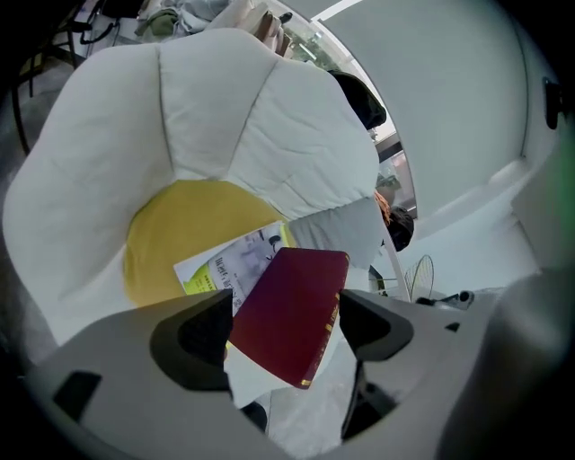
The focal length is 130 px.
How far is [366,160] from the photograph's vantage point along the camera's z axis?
33.6 cm

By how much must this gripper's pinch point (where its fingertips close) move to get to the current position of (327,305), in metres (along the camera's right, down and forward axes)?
(0.048, 0.054, 0.058)

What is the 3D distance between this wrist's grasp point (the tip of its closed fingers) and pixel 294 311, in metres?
0.099

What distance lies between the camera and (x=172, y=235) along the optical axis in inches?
7.25

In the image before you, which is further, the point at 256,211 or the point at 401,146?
the point at 401,146

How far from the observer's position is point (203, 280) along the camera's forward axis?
0.183 metres

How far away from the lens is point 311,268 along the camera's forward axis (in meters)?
0.232

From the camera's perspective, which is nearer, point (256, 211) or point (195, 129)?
point (195, 129)

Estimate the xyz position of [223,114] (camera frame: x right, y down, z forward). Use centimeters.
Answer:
(-12.1, -21.6, 20.1)

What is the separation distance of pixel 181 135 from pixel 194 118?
1.49 inches

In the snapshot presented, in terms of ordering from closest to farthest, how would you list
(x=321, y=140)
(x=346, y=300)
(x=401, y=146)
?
(x=346, y=300) < (x=321, y=140) < (x=401, y=146)

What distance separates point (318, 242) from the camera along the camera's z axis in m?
0.402

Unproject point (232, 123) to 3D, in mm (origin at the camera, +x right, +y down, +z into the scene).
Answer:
(-111, -211, 225)

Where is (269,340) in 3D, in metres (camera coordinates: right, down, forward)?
(-0.024, 0.157, 0.156)

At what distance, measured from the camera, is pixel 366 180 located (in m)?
0.359

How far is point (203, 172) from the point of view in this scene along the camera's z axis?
0.258 metres

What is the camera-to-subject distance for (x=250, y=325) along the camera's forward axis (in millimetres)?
185

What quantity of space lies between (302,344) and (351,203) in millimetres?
381

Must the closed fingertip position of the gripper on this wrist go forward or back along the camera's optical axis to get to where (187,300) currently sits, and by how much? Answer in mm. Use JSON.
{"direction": "back", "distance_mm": 40}

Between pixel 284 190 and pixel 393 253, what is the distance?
1.469 ft

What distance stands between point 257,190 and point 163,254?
266mm

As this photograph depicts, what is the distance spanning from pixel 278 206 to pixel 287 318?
296 millimetres

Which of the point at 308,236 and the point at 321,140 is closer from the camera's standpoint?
the point at 321,140

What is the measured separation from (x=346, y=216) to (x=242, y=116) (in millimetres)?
376

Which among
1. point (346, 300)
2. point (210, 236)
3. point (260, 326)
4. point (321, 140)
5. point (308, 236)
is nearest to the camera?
point (346, 300)

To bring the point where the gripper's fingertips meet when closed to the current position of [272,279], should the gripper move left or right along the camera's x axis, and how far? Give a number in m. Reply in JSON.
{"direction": "left", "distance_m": 0.035}

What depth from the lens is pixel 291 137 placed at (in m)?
0.274
